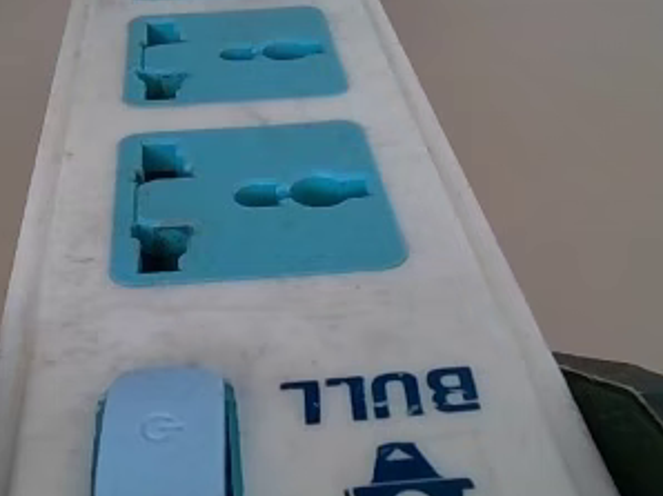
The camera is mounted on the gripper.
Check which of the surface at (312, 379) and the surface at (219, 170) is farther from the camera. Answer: Of the surface at (312, 379) and the surface at (219, 170), the one farther from the camera is the surface at (219, 170).
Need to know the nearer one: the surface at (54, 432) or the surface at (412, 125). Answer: Of the surface at (54, 432) and the surface at (412, 125), nearest the camera position is the surface at (54, 432).
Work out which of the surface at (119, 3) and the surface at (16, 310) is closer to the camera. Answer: Weighing the surface at (119, 3) against the surface at (16, 310) for camera distance, the nearer is the surface at (16, 310).
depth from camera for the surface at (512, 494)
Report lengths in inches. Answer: The camera is separated from the surface at (512, 494) by 2.9in.
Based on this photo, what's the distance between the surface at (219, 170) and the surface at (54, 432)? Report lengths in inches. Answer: The distance separating the surface at (219, 170) and the surface at (54, 432) is roughly 1.9in.
